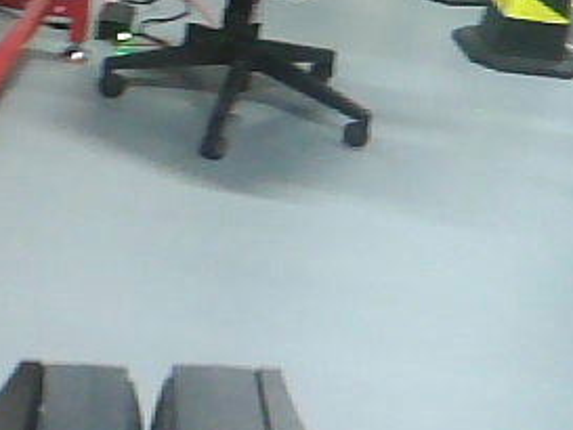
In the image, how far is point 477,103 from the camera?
2907mm

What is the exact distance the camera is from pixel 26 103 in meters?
2.343

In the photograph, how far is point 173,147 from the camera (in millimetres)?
2306

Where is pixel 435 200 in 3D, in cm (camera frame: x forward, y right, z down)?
(232.5, 31.8, -3.2)

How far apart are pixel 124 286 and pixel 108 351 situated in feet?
0.682

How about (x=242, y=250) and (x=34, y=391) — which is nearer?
(x=34, y=391)

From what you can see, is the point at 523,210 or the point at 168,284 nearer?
the point at 168,284

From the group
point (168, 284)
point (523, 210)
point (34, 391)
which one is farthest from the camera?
point (523, 210)

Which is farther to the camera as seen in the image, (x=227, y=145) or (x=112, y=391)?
(x=227, y=145)

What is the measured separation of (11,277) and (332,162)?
3.012ft

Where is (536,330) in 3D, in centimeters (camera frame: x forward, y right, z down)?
(192.3, 43.3, 20.4)

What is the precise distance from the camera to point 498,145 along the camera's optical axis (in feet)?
8.750

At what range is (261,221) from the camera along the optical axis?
208.2 cm

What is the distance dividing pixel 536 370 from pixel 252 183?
0.713 m

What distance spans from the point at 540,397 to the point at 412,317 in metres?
0.251

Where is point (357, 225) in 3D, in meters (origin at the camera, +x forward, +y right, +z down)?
(2.153, 0.142, 0.021)

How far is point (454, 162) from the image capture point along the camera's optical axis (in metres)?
2.520

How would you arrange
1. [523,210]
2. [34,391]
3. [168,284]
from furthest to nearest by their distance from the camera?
[523,210] → [168,284] → [34,391]

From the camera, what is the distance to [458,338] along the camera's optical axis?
184.8 centimetres

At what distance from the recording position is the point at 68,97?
8.002 ft

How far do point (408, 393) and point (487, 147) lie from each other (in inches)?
43.65

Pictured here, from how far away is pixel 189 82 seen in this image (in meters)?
2.685

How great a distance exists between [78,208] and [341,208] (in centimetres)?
55.7
